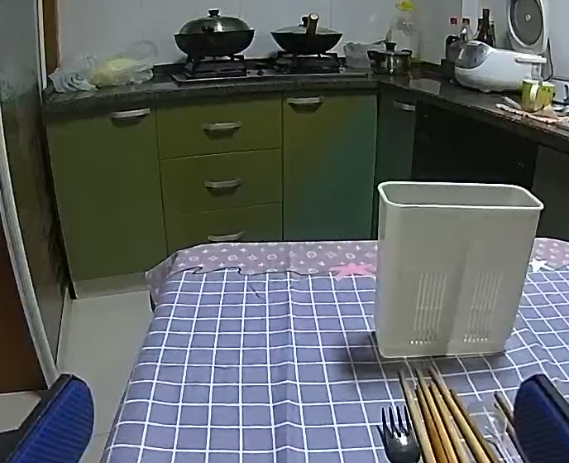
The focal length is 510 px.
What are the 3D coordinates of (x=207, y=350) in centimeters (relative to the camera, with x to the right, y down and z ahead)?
(-7.6, 11.8, 49.3)

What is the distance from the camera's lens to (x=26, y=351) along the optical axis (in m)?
1.366

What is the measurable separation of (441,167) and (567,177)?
57.1 centimetres

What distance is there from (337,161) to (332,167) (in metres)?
0.036

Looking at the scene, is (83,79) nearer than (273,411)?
No

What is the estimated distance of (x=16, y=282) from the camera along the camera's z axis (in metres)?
1.228

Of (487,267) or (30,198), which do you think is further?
(30,198)

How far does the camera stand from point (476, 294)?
1.454 ft

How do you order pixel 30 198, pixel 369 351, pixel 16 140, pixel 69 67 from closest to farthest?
pixel 369 351 → pixel 16 140 → pixel 30 198 → pixel 69 67

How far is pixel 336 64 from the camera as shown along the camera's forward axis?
2.079 metres

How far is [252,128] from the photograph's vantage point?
1884 millimetres

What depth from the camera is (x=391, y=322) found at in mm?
459

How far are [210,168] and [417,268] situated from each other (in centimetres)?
153.7

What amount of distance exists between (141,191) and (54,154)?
0.359 meters

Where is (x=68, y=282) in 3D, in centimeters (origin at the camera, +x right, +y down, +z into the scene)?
(-88.7, 20.3, 195.2)

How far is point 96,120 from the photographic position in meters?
1.694

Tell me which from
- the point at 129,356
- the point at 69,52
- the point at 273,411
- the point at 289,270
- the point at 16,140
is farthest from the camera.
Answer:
the point at 69,52

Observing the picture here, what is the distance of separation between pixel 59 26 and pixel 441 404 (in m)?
2.209

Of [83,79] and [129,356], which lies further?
[83,79]

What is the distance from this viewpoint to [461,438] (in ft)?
1.217

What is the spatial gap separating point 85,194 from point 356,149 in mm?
1081

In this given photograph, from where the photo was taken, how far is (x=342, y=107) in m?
1.951

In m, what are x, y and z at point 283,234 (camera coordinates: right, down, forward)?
(-0.005, 0.013, 2.111)
